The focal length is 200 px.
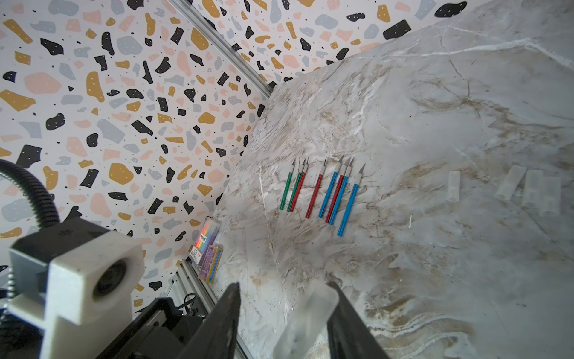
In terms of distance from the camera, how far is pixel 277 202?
20.23 inches

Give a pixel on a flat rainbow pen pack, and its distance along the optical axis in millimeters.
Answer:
[206,242], 653 millimeters

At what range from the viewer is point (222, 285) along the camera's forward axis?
0.526 meters

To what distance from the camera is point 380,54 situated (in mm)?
486

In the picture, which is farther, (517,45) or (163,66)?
(163,66)

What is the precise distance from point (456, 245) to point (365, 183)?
0.495ft

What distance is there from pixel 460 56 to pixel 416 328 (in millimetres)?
403

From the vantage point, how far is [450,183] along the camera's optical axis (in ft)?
0.887

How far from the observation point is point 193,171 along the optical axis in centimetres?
74.9

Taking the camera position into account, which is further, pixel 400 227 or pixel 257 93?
pixel 257 93

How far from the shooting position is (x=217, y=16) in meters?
0.662

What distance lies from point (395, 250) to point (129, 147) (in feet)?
2.468

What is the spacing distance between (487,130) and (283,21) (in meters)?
0.549

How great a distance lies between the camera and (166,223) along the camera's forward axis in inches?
28.11

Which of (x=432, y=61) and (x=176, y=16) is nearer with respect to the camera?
(x=432, y=61)

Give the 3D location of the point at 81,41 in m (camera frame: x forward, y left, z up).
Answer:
(0.547, 0.549, 0.348)

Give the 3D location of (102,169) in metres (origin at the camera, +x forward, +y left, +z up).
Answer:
(0.599, 0.537, 0.025)

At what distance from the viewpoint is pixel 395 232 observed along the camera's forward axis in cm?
29.7

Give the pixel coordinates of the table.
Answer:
(528, 189)
